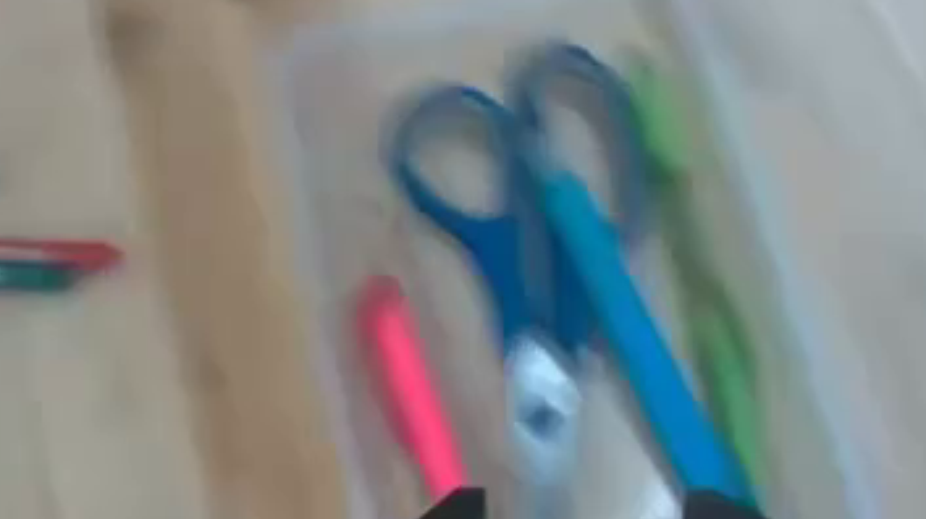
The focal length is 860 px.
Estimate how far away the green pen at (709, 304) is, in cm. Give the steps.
Real size: about 13.8 cm
Edges: (649, 61), (756, 488)
Size in pixels = sqrt((756 - 649)^2 + (488 - 61)^2) = 440 px
Depth = focal length * real size / size in pixels = 860 * 13.8 / 440 = 27.0 cm
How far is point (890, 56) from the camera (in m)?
0.278
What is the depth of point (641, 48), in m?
0.279
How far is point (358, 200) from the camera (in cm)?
26.8
